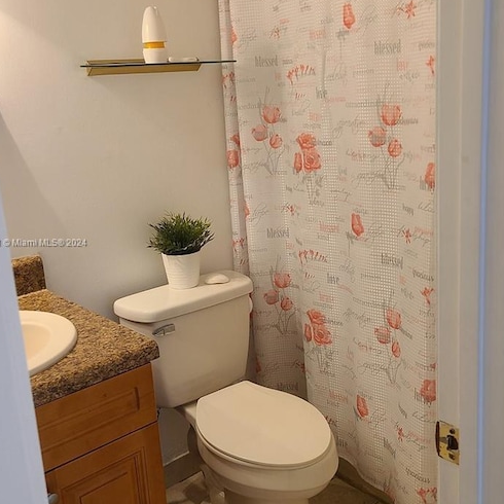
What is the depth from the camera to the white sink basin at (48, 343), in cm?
153.5
